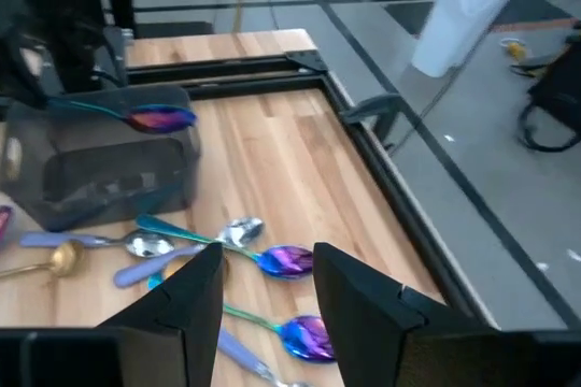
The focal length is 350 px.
[request] Going to the lilac handle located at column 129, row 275 after the iridescent spoon located at column 284, row 261, would the gripper head left or right?
A. right
B. left
[reply] B
[request] Suppose you stand behind the camera facing the same way. Which shoulder, left or right, is the lilac handle farther from?
A. right
B. left
[reply] A
[request] To check whether a tray fits between them, you run a ruler from the iridescent spoon located at column 284, row 261 toward the gold spoon located at column 67, row 256. Which way in the picture does it point, left or right?
A. left
B. right
[reply] A
